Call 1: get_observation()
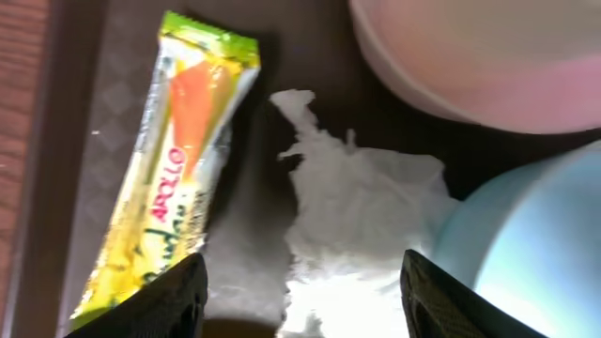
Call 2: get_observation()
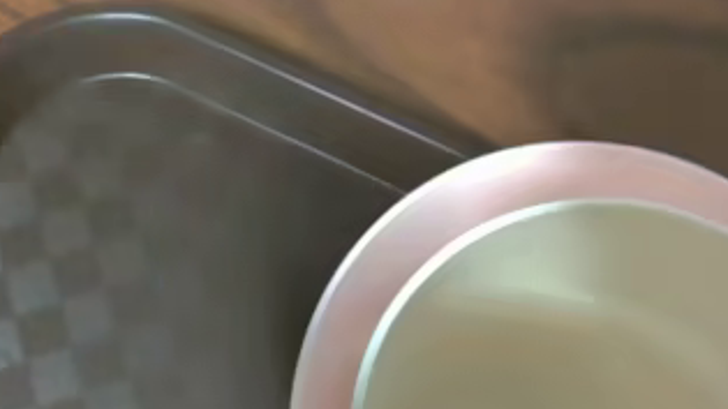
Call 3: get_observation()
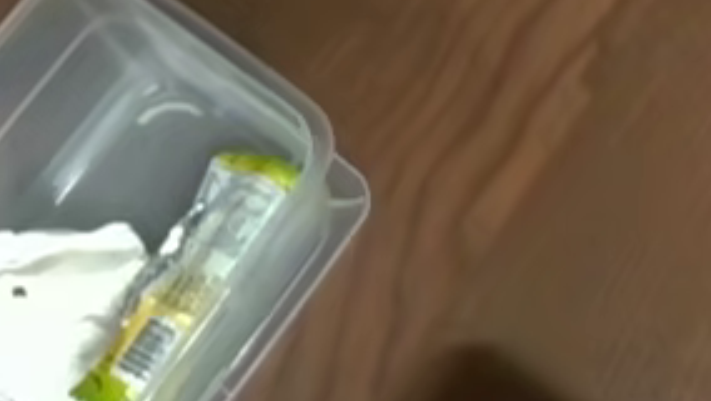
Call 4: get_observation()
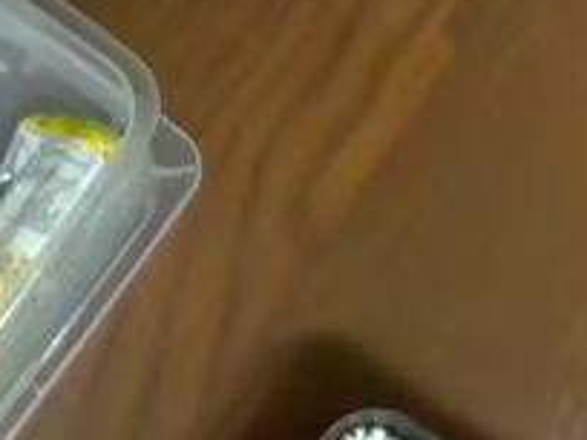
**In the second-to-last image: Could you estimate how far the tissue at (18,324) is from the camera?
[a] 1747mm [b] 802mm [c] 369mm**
c

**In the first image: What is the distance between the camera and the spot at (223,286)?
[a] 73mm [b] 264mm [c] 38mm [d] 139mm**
d

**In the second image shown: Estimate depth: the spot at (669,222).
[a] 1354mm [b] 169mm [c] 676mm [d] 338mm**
b

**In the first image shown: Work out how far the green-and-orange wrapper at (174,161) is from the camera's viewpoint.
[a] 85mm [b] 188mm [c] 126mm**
c

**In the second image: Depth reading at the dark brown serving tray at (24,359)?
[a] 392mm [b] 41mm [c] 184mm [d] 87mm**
c

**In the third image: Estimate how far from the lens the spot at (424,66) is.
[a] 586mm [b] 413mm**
b

